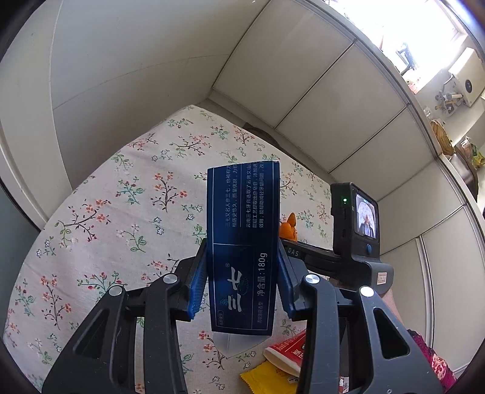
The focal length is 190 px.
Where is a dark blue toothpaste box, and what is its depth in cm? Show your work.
Pixel: (243, 193)
Edges: (207, 246), (277, 248)
Apparent span = sqrt((277 - 207)^2 + (248 - 246)^2) = 70 px
Real span: about 3.9 cm
Depth = focal length * real span / apparent span = 190 * 3.9 / 70 = 10.6 cm
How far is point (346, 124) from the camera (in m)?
0.76
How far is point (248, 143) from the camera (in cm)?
37.7
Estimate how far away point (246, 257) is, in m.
0.10
